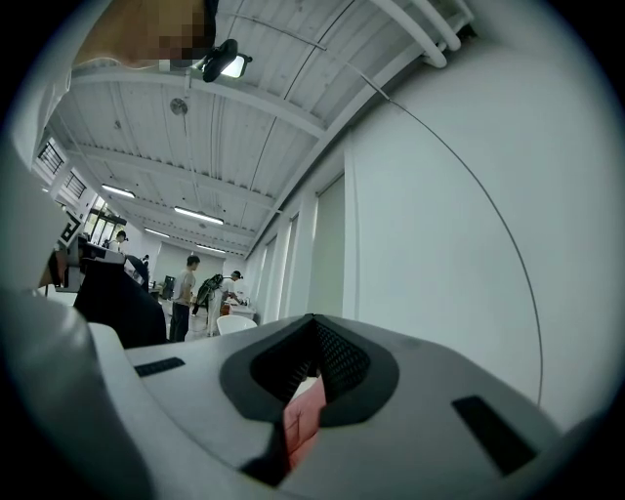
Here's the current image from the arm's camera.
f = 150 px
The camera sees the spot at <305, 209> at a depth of 184 centimeters.
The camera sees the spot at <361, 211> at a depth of 89 centimeters.
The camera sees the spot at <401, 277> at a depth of 56 centimeters.
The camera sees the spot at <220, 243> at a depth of 428 centimeters.
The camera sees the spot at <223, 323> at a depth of 205 centimeters.
